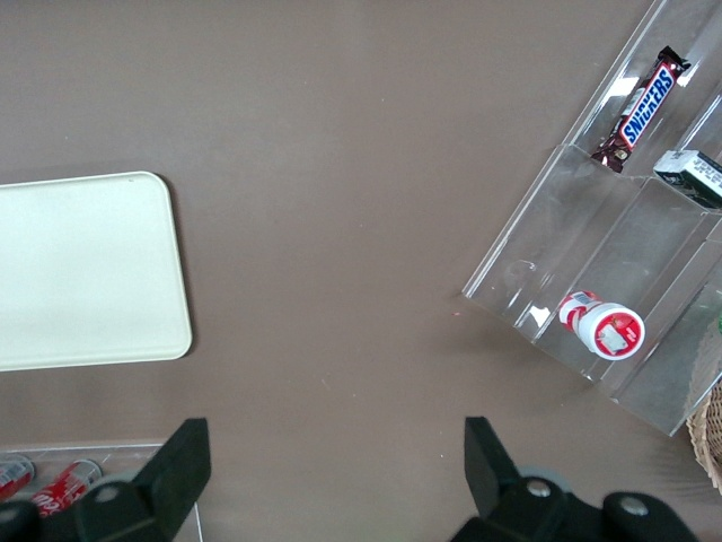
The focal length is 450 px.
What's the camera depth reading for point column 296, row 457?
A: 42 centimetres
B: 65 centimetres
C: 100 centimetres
B

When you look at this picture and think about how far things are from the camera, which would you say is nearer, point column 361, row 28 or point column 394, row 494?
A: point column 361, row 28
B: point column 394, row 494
A

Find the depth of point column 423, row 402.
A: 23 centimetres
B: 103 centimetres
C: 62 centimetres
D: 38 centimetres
C

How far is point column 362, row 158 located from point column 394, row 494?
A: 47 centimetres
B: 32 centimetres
A

